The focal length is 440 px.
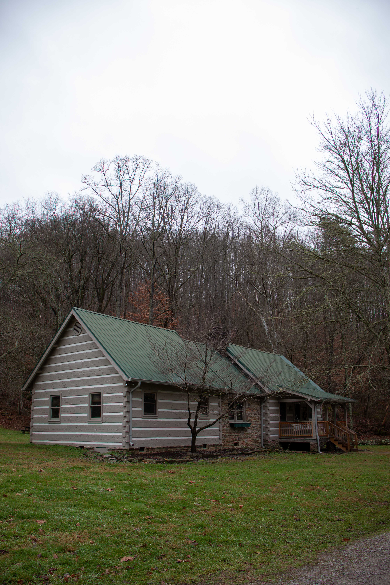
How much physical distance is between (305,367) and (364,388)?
4754 mm

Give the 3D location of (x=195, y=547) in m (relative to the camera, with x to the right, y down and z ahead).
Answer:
(0.00, 3.72, 6.39)

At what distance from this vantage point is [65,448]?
54.1 feet

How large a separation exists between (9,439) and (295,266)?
16.6 meters

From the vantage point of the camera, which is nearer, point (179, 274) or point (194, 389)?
point (194, 389)

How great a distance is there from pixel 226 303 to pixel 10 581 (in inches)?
1437

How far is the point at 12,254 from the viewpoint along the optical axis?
717 inches

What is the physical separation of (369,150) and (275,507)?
37.5 ft

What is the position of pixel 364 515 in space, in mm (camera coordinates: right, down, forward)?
(3428, 4511, 8883)

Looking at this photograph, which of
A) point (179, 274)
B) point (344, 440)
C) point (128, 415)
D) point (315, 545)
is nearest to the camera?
point (315, 545)

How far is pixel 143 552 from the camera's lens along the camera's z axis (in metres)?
5.94

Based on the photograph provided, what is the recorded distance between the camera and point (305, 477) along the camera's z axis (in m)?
12.8

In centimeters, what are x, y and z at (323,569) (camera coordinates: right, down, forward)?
(167, 359, 570)

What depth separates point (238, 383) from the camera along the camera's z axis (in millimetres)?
20750

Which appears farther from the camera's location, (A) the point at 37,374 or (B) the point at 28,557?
(A) the point at 37,374

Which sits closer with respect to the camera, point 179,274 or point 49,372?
point 49,372

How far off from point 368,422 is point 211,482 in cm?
2743

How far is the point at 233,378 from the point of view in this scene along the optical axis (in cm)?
2038

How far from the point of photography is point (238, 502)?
9172mm

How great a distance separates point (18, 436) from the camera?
80.1 feet

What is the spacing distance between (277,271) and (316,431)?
970 centimetres

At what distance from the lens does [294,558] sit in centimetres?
620

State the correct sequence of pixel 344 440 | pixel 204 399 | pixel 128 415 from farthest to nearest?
1. pixel 344 440
2. pixel 204 399
3. pixel 128 415
